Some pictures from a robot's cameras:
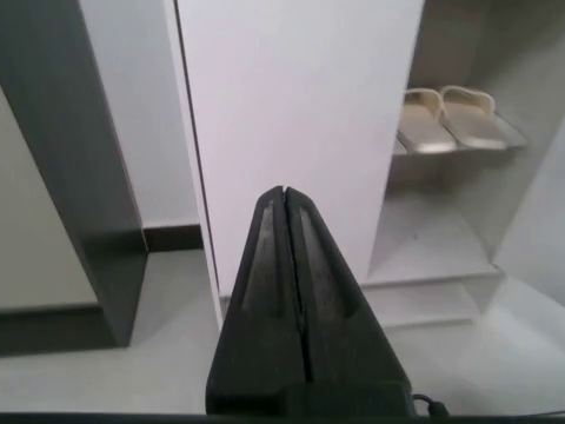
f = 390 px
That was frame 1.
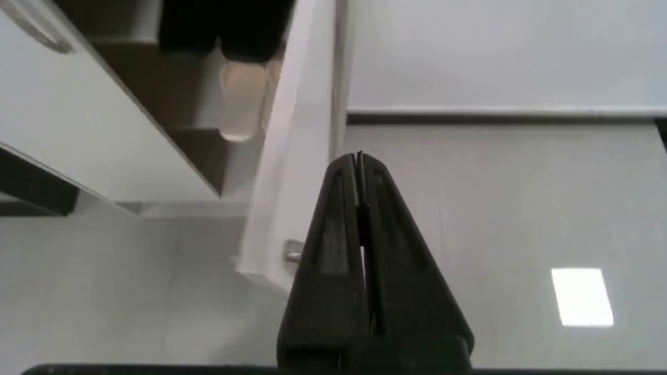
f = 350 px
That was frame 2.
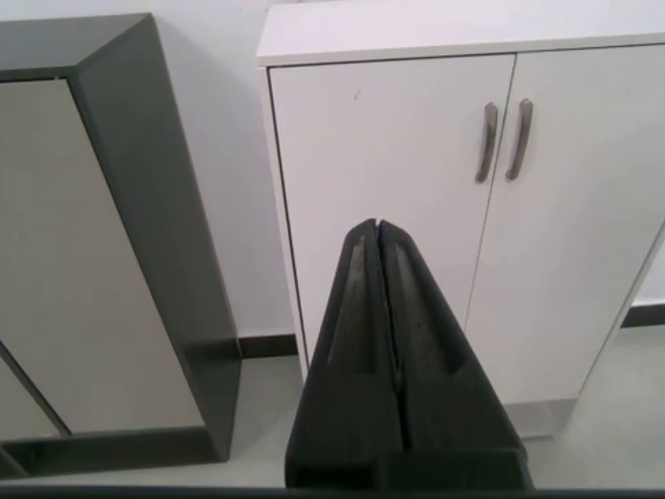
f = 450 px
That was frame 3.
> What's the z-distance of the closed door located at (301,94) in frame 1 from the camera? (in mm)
493
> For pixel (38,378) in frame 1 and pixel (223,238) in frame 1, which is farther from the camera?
pixel (38,378) in frame 1
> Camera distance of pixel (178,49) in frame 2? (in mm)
462
